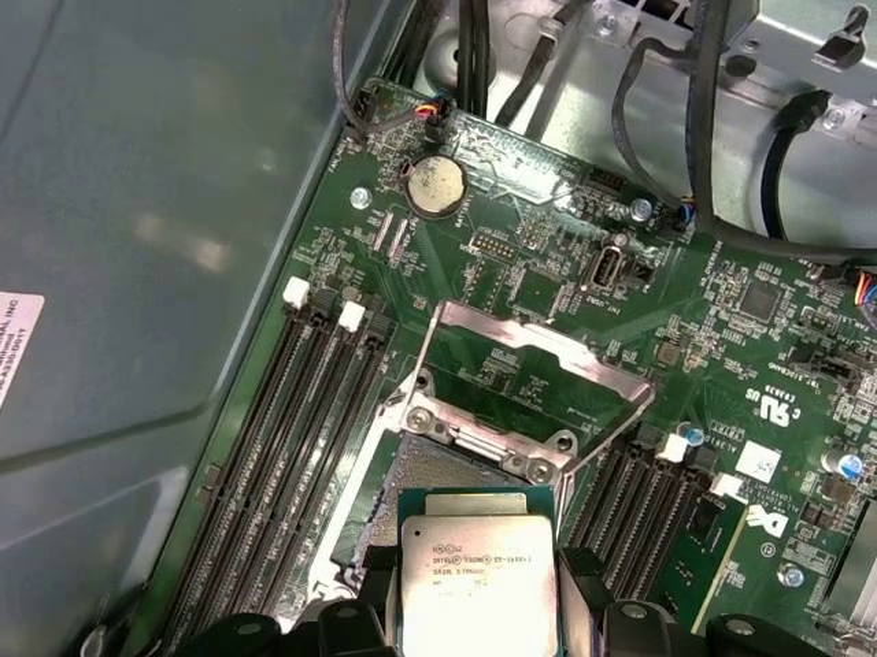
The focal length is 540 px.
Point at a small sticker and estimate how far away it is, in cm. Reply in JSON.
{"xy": [759, 461], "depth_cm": 19.2}
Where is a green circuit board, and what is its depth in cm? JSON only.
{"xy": [710, 320], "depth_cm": 19.3}
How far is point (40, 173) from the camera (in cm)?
8.5
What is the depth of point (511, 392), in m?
0.195
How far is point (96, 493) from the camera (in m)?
0.142
